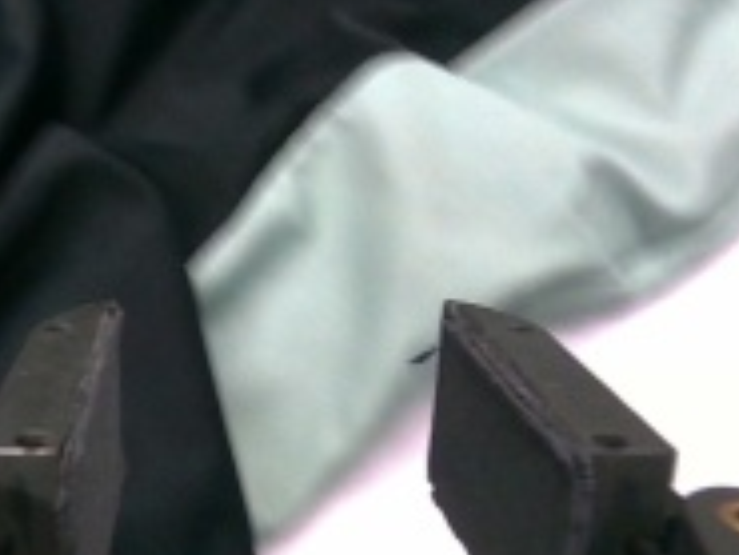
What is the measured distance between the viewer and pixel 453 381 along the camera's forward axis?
3.80 inches

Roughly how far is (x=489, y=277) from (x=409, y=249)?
17 millimetres

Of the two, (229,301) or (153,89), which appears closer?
(229,301)

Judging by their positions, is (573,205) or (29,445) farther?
(573,205)

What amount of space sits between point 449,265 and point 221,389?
54 mm

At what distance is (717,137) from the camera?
0.226 meters

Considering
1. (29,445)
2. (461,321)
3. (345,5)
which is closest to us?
(29,445)

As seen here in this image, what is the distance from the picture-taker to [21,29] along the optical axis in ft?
0.665

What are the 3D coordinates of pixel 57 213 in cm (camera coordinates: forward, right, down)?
(18.1, -6.7, -1.4)

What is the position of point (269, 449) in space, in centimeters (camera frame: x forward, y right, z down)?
(17.7, -2.1, 3.5)

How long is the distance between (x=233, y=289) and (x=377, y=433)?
0.142 ft

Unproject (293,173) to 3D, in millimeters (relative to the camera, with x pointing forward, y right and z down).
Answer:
(190, -17, -23)

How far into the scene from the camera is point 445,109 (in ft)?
0.643

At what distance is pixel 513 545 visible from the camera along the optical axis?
0.277 feet

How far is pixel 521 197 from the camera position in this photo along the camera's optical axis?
7.66 inches

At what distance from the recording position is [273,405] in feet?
0.597

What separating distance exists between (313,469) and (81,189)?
7.8 cm

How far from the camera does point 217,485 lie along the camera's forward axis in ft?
0.534

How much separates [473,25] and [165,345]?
0.360 ft

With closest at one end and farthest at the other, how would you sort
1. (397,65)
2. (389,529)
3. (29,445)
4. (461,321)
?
(29,445) < (461,321) < (389,529) < (397,65)

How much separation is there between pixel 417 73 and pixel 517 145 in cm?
2.7

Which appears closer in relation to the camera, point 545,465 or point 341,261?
point 545,465

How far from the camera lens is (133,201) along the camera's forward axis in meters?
0.186
